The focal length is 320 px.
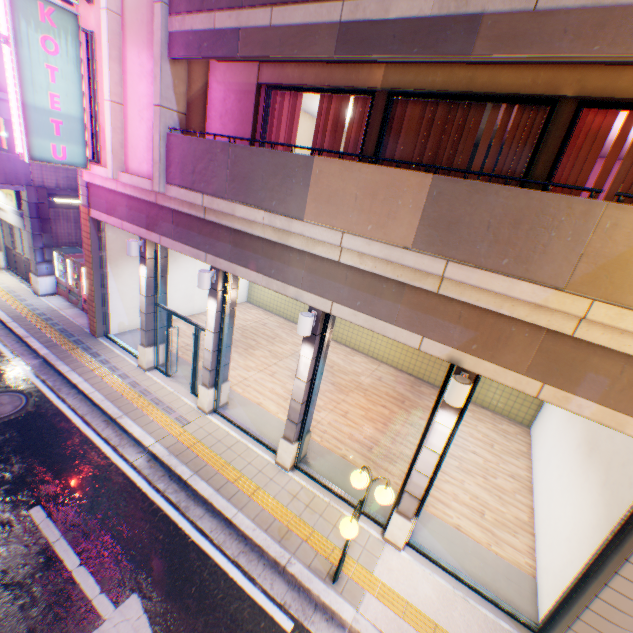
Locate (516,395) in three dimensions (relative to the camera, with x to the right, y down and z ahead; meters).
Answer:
(7.22, 2.85, 11.55)

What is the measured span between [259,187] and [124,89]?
16.4 feet

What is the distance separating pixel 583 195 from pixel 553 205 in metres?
7.55

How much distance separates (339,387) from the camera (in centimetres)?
1160

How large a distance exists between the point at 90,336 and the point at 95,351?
1137 mm

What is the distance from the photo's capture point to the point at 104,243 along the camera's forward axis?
10.5 m

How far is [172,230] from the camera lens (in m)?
8.07

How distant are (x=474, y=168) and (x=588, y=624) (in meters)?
7.47

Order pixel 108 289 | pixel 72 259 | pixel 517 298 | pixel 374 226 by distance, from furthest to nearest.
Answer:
pixel 72 259, pixel 108 289, pixel 374 226, pixel 517 298

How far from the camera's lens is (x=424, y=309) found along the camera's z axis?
5198mm

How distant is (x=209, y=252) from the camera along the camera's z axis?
7538mm

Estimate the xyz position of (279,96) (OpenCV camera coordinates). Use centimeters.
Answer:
(-84, -502, 731)

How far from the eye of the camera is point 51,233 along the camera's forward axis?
42.8 feet

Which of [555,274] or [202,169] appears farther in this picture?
[202,169]

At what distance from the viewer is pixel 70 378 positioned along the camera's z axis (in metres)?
9.28

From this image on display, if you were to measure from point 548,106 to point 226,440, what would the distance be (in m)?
9.31

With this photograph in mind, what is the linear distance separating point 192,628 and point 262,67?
1056cm

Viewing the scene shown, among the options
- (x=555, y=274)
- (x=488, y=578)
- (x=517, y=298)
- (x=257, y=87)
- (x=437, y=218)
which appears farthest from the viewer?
(x=257, y=87)

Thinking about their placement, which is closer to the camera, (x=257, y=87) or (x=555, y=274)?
(x=555, y=274)

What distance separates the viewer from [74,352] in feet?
34.2

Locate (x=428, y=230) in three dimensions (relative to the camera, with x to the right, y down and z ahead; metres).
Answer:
(1.65, -1.26, 4.71)

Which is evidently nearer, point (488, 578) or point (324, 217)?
point (324, 217)

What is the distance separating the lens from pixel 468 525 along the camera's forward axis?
7.38 m
